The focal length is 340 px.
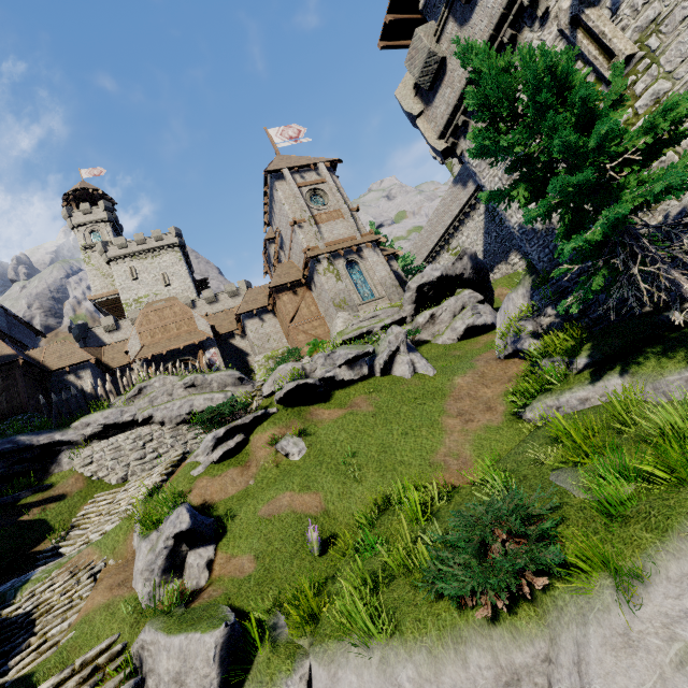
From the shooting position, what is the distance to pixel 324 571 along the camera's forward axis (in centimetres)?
807

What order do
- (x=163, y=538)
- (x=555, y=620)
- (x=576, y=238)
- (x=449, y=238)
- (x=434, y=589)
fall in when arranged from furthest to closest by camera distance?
(x=449, y=238)
(x=163, y=538)
(x=576, y=238)
(x=434, y=589)
(x=555, y=620)

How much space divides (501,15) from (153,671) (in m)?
20.0

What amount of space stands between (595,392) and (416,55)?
14.9 m

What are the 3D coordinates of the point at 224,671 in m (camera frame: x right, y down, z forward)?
(-2.05, 5.60, 5.89)

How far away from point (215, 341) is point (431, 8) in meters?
26.9

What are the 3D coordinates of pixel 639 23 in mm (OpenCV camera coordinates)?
(7660, -8330, 8930)

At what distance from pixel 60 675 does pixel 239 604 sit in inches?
139

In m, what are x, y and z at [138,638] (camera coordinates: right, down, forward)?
(-4.24, 6.05, 7.08)

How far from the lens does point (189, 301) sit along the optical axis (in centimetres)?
4478

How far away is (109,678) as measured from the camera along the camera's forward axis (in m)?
6.82

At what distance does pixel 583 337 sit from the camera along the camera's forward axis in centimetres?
1081

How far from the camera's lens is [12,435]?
1609 centimetres

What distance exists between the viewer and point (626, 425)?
657 centimetres

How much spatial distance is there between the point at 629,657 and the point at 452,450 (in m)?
7.28

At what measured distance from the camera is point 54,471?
54.4 feet

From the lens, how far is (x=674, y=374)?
768 centimetres

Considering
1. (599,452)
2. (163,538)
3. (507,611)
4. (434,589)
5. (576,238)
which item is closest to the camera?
(507,611)

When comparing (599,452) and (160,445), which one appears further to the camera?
(160,445)

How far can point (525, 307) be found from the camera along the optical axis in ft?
48.1

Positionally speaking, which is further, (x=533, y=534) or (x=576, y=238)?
(x=576, y=238)

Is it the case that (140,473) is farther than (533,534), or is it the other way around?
(140,473)

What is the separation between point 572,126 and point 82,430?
2272 centimetres
